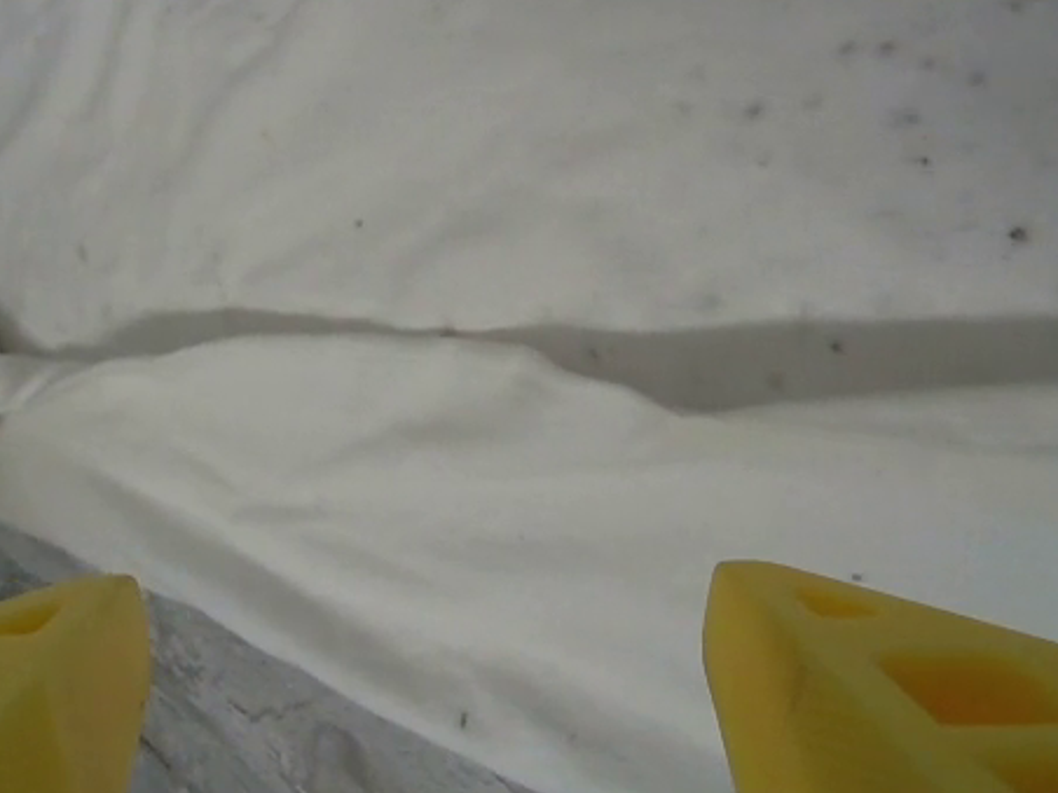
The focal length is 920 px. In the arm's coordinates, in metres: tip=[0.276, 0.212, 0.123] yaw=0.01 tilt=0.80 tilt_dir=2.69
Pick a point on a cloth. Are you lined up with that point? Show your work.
Cloth: at (242, 54)
Where the gripper would land, going straight down: (807, 395)
Offset right in the picture ≈ -0.159 m
Offset up in the picture ≈ 0.078 m
Picture right, in the arm's axes = (cos(yaw), sin(yaw)) = (cos(0.01), sin(0.01)) = (1.000, 0.010)
Picture up, in the arm's axes = (-sin(yaw), cos(yaw)) = (-0.010, 1.000)
Move = offset right * picture right + offset up * picture up = -0.159 * (1.000, 0.010) + 0.078 * (-0.010, 1.000) = (-0.160, 0.076) m
Target = tip + move = (0.276, 0.212) + (-0.160, 0.076) = (0.116, 0.288) m
Distance to move = sqrt((-0.160)^2 + 0.076^2) = 0.177 m
Lined up (within 0.02 m)? 0.177 >= 0.02, so no
